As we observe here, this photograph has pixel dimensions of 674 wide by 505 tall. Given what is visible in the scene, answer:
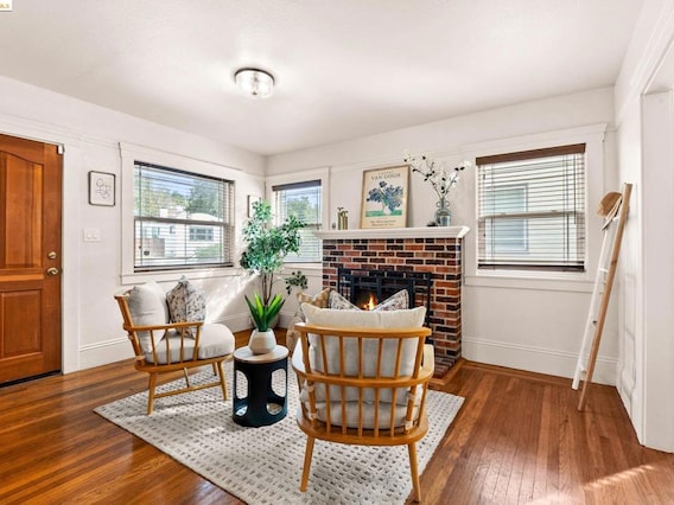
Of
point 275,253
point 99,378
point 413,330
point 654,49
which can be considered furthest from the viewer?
point 275,253

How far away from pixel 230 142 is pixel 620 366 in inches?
185

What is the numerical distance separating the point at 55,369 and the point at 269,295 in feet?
8.07

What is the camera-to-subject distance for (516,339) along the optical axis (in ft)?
10.8

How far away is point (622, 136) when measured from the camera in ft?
8.68

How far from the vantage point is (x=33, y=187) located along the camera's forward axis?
10.0 feet

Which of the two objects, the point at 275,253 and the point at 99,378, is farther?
the point at 275,253

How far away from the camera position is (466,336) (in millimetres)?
3534

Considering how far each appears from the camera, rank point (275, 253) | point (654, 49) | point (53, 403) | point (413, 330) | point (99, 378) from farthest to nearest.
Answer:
point (275, 253)
point (99, 378)
point (53, 403)
point (654, 49)
point (413, 330)

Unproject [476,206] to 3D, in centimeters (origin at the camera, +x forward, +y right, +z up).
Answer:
(350, 141, 46)

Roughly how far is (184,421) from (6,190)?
2454 millimetres

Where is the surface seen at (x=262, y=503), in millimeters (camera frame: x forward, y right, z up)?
(1558, -330, -1120)

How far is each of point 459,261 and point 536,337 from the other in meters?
0.97

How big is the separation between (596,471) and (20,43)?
4.35m

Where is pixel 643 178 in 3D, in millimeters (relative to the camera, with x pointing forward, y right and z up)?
(1987, 1781, 431)

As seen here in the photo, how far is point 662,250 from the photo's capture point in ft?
6.36

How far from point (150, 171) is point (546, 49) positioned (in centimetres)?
385

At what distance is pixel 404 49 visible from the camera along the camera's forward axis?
7.86 ft

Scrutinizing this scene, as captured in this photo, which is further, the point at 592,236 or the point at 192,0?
the point at 592,236

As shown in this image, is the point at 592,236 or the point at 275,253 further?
the point at 275,253

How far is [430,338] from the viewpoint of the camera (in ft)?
11.5

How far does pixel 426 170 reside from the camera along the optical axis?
3.75 meters

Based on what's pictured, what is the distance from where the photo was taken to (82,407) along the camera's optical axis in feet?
8.26
